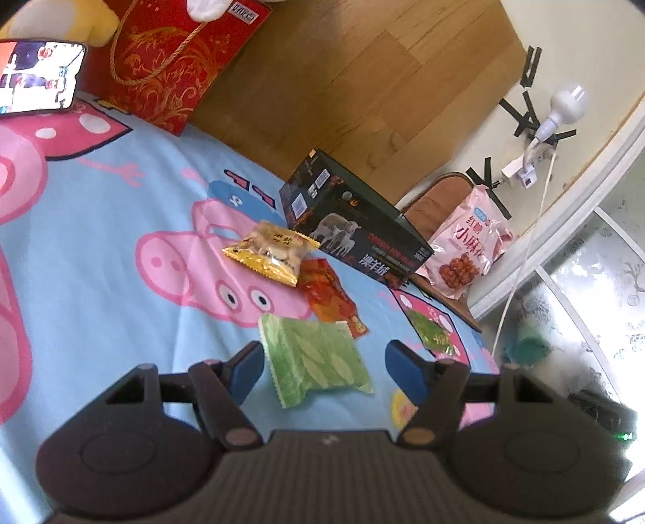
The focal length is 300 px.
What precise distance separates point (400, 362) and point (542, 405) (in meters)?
0.070

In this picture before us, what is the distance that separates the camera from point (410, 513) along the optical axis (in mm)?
38

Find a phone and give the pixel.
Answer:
(38, 77)

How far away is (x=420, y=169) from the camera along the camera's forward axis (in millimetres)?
527

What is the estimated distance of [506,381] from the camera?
7.7 cm

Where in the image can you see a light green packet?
[319,359]

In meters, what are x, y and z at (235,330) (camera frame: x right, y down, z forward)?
(-0.059, 0.033, 0.180)

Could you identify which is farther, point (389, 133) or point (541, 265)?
point (541, 265)

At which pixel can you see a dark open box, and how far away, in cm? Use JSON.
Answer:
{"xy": [355, 226], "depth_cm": 34.3}

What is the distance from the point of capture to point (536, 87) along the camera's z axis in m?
0.432

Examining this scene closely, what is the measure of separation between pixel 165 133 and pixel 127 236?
19.6 cm

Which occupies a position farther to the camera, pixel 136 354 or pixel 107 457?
pixel 136 354

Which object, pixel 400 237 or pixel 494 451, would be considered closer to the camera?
pixel 494 451

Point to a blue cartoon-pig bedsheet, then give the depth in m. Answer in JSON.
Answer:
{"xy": [101, 282], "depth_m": 0.128}

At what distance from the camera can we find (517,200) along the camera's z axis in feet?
2.102

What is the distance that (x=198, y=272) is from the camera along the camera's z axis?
0.189 meters

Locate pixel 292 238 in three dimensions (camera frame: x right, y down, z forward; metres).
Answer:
(-0.034, -0.034, 0.263)

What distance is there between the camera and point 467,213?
21.03 inches

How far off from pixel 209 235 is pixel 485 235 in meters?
0.533

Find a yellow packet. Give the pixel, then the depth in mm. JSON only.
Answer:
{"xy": [270, 252], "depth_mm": 228}

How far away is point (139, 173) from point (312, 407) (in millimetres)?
229

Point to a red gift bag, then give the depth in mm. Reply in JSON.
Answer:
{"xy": [173, 61], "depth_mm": 238}

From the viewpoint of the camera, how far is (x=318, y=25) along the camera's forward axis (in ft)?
1.066
